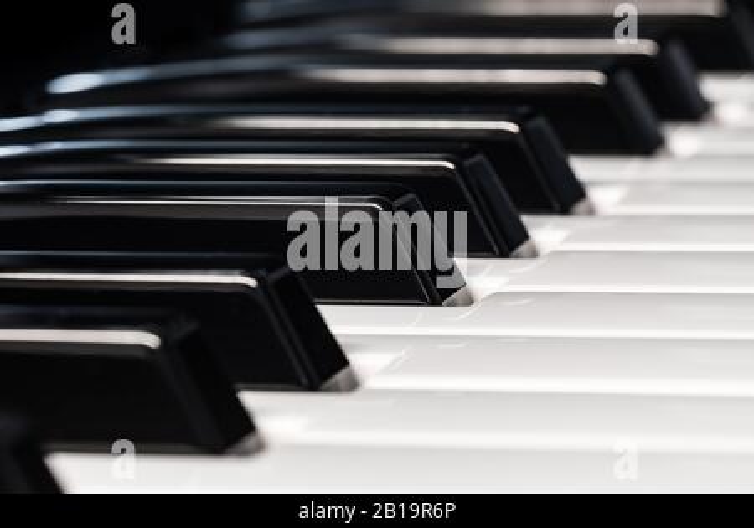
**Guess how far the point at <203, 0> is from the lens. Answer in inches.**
20.2 in.

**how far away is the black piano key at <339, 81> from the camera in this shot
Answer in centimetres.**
It's roughly 44.8 cm from the lens.

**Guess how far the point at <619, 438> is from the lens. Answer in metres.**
It's roughly 0.309 m from the lens.

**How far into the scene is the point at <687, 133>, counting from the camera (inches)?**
Roughly 18.0 in from the viewpoint.

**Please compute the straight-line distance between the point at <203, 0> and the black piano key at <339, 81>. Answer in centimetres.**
Somewhere around 7.2 cm.

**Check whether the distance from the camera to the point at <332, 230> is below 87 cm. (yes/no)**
yes

